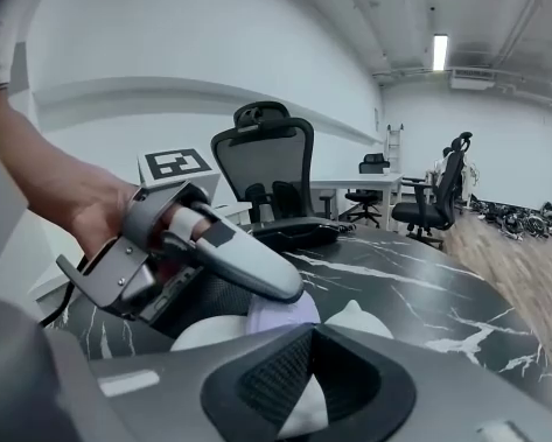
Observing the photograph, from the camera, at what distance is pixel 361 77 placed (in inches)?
104.79

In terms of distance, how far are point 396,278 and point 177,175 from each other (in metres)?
0.286

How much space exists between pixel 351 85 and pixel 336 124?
3.363 ft

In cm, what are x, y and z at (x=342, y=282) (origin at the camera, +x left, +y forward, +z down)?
(-9.3, 22.7, 8.8)

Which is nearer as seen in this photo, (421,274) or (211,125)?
(421,274)

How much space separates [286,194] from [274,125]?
1.074 feet

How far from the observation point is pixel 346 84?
225.8 cm

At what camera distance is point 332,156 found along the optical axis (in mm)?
2333

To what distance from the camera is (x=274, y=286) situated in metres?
0.113

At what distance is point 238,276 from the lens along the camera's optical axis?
0.373ft

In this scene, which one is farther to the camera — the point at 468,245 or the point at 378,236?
the point at 468,245

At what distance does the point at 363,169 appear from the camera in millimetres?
2606

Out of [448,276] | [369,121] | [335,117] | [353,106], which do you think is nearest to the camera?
[448,276]

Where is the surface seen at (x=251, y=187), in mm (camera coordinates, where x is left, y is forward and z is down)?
(129, 930, -176)

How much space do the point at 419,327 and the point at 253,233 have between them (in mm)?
298

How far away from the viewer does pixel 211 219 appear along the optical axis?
0.452 ft

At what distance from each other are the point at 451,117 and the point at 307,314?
535.2 centimetres

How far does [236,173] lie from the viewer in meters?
0.912

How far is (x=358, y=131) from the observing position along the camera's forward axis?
8.835 feet

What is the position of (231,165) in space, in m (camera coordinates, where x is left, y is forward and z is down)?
(0.228, 0.894, -0.283)

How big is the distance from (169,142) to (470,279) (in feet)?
4.463

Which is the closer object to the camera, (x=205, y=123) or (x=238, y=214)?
(x=238, y=214)

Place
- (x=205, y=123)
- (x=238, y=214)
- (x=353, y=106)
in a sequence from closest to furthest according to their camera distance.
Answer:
(x=238, y=214) < (x=205, y=123) < (x=353, y=106)
